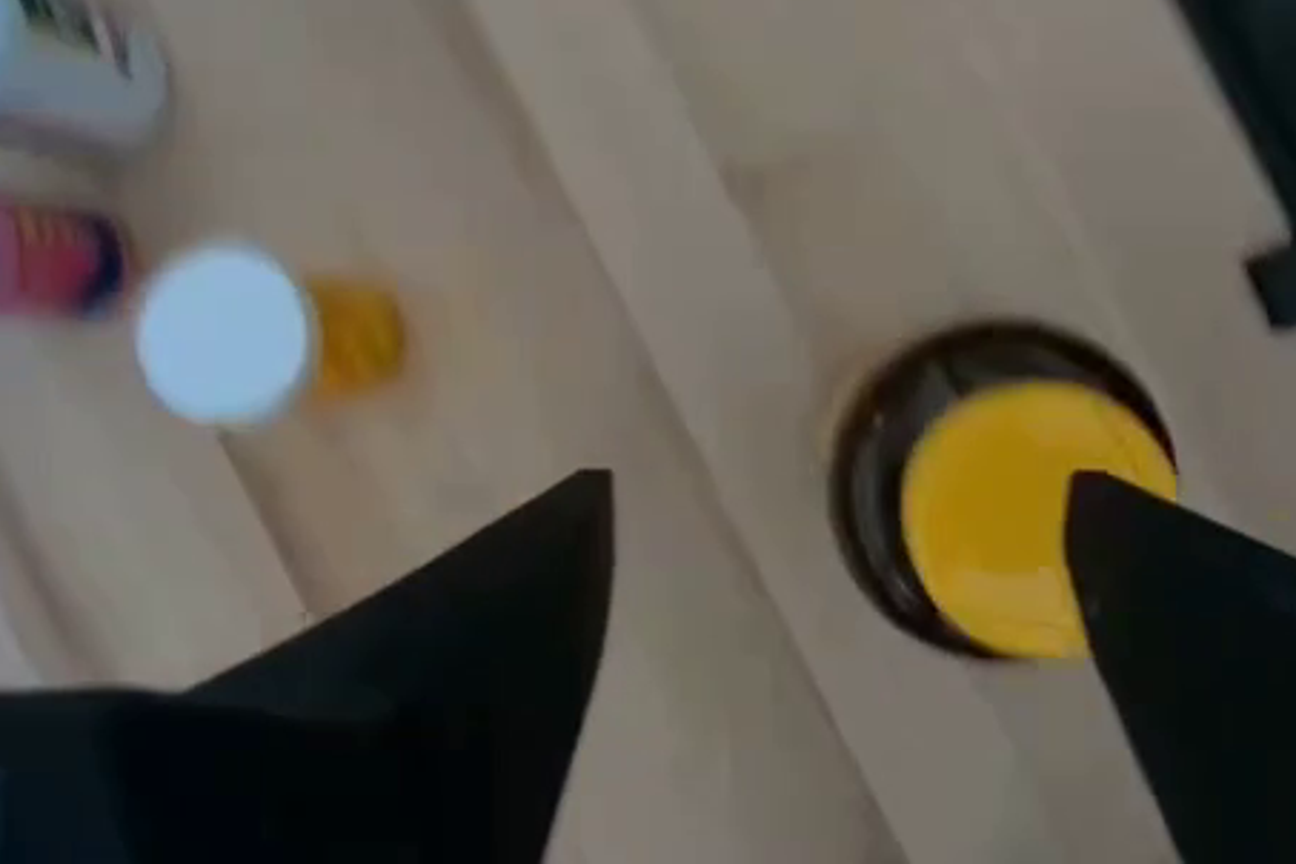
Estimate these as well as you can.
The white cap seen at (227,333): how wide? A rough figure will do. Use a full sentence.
Edge to edge, the white cap seen at (227,333) spans 46 mm.

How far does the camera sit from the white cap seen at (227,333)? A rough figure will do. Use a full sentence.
The white cap seen at (227,333) lies at roughly 233 mm from the camera.

